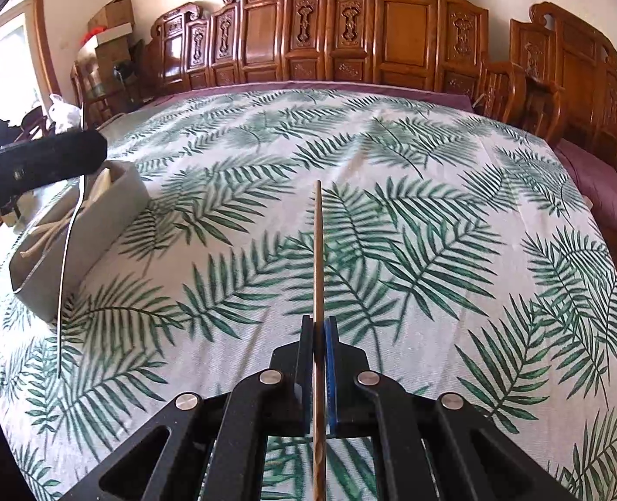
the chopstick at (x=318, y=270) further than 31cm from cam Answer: no
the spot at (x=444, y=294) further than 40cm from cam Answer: no
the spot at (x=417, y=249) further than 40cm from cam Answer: no
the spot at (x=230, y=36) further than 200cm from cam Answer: no
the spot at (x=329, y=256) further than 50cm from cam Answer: no
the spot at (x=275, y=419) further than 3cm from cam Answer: yes
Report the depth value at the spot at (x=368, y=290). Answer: I'd estimate 17.7cm.
